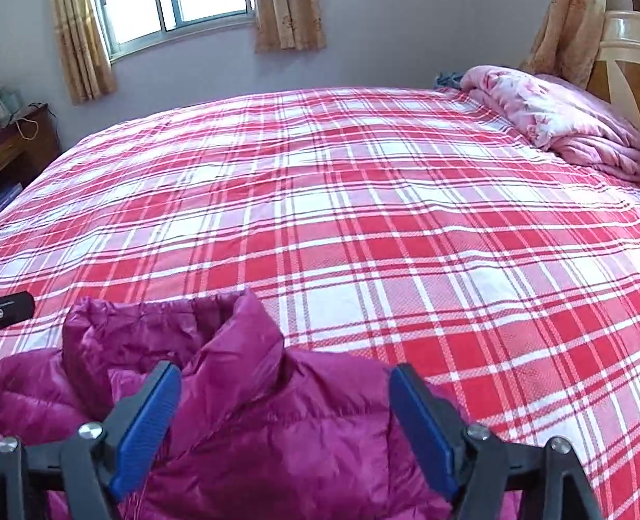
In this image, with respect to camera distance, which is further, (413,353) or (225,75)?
(225,75)

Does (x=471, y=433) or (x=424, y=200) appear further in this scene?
(x=424, y=200)

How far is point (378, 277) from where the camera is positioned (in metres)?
0.284

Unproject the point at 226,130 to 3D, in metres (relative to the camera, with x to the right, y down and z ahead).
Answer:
(-0.203, -0.298, 0.661)

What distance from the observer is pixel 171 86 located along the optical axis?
1.543 metres

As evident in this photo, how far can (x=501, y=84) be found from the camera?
0.655 meters

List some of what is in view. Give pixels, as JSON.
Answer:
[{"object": "pink floral quilt", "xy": [562, 118]}]

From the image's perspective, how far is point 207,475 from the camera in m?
0.142

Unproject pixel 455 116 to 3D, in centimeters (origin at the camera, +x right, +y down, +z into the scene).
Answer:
(35.0, -36.4, 70.0)

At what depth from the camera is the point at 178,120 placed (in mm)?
801

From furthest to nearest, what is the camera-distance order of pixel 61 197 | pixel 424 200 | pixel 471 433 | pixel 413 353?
pixel 61 197
pixel 424 200
pixel 413 353
pixel 471 433

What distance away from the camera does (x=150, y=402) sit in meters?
0.080

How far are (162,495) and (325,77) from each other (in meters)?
1.882

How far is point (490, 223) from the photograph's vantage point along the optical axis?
0.348 m

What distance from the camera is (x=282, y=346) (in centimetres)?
18.8

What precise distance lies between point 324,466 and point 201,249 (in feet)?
0.842

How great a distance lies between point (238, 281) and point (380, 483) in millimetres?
211

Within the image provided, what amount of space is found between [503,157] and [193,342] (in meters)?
0.583
